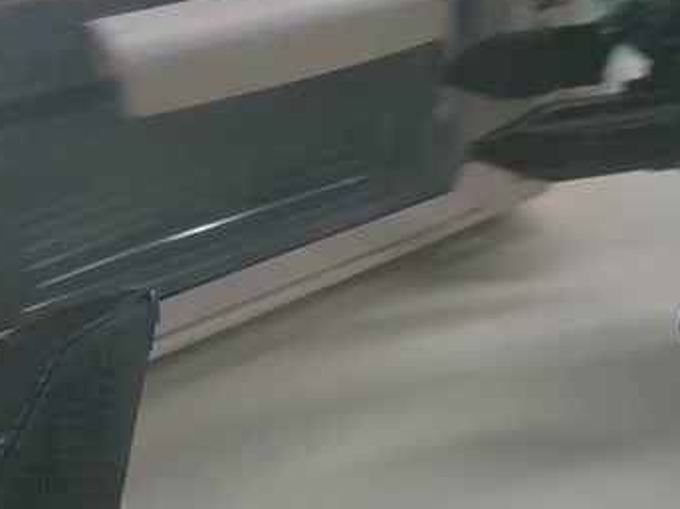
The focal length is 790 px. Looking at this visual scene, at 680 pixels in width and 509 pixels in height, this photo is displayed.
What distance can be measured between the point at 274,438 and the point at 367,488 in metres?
0.043

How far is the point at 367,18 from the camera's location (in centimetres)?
24.6

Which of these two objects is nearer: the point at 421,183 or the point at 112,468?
the point at 112,468

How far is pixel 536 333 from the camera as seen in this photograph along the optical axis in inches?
13.74

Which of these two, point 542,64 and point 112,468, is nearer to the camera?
point 112,468

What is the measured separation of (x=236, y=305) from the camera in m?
0.332

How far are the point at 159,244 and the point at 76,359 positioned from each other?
0.760 feet

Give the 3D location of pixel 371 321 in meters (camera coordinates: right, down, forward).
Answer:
(0.015, 0.031, 0.357)

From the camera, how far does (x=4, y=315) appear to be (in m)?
0.274

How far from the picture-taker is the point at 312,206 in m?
0.334

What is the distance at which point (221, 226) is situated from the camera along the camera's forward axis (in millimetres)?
316

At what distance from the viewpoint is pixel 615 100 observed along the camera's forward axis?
0.282 meters

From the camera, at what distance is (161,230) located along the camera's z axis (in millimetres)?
303

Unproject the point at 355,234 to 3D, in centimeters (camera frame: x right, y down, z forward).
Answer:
(0.7, -0.9, 35.0)

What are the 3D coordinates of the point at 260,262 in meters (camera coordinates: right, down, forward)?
(-0.033, 0.003, 0.329)

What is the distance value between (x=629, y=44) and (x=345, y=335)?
167 millimetres

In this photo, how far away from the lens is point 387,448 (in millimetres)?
298

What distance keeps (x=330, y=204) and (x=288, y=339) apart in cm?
6.3

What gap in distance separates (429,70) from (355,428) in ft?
0.491

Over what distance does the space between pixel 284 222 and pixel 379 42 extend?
102 mm

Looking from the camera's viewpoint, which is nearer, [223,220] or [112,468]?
[112,468]
